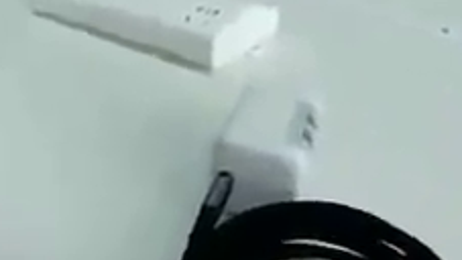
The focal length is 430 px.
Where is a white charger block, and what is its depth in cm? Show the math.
Pixel: (263, 151)
Opposite edges: (220, 137), (310, 163)
Size in pixels = √((310 − 220)² + (163 − 137)²) = 94 px
Physical size ≈ 3.6 cm
Depth = focal length × physical size ÷ size in pixels = 430 × 3.6 ÷ 94 = 16.5 cm
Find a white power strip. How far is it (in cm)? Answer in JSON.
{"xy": [159, 15], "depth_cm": 31.1}
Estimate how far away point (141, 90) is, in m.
0.281
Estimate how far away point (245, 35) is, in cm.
30.6
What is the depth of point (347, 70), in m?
0.305
